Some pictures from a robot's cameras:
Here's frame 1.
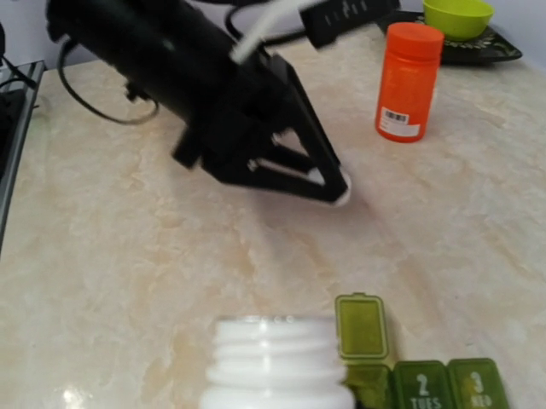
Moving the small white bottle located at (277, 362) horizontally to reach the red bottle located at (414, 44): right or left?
right
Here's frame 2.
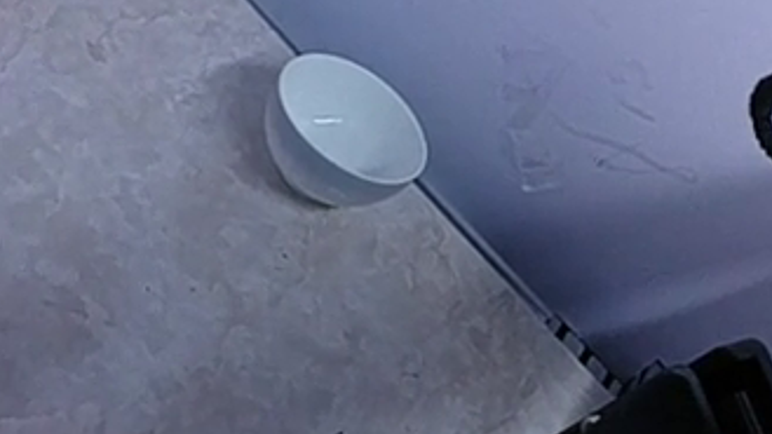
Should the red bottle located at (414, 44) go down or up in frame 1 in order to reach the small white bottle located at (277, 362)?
down
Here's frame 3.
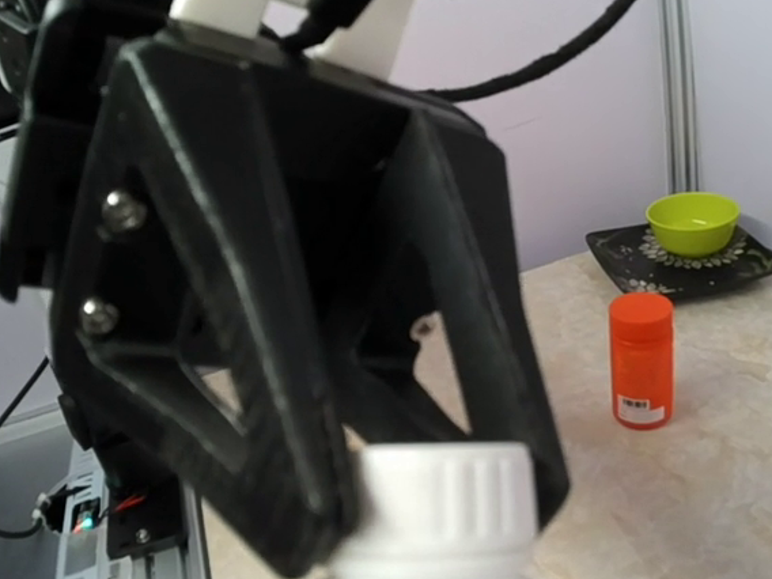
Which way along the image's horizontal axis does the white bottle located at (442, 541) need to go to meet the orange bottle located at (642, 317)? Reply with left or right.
right
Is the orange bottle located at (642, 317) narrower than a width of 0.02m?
no
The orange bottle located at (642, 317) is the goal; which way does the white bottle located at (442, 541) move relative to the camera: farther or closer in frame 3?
farther
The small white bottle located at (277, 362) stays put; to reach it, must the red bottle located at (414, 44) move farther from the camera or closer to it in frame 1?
closer
